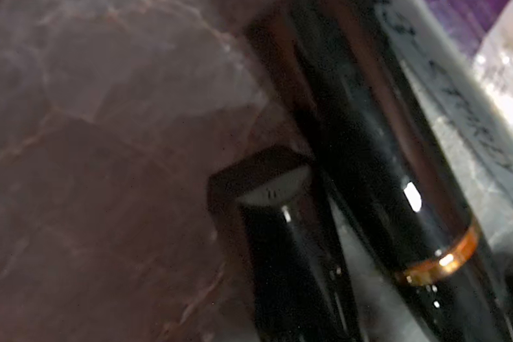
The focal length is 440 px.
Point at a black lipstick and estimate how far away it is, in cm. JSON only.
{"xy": [319, 41], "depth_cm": 6.5}
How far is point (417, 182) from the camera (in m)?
0.073
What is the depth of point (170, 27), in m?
0.074
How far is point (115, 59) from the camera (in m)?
0.074
